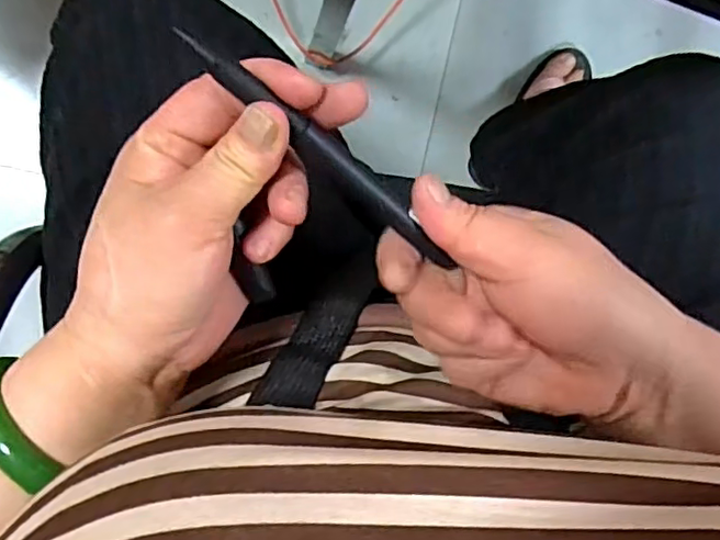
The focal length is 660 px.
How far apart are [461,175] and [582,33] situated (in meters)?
0.279

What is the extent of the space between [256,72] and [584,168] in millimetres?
303

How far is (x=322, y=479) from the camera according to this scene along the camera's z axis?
163mm

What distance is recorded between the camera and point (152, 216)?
218 millimetres

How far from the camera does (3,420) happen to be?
0.227 metres

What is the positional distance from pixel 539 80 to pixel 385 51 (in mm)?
221

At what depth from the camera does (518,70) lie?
37.58 inches

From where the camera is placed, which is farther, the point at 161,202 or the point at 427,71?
the point at 427,71

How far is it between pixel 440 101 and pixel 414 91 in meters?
0.041

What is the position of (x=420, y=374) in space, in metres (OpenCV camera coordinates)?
(0.027, 0.047, 0.295)

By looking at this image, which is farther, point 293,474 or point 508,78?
point 508,78

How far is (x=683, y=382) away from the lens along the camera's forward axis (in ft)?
0.809

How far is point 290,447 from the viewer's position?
17.3 cm

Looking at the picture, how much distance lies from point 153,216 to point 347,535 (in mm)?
122

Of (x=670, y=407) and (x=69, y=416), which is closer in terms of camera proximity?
(x=69, y=416)

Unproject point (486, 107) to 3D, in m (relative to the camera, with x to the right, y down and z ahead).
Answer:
(0.181, -0.234, 0.955)

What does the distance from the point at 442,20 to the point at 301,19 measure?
0.201m

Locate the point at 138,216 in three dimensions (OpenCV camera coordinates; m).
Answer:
(-0.074, -0.018, 0.218)

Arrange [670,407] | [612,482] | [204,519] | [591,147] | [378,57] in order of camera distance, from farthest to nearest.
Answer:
1. [378,57]
2. [591,147]
3. [670,407]
4. [612,482]
5. [204,519]

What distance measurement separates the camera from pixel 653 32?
988 millimetres

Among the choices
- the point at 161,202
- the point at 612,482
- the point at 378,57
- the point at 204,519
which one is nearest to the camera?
the point at 204,519

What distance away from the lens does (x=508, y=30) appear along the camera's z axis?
953 mm

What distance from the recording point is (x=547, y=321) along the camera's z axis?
0.794 ft
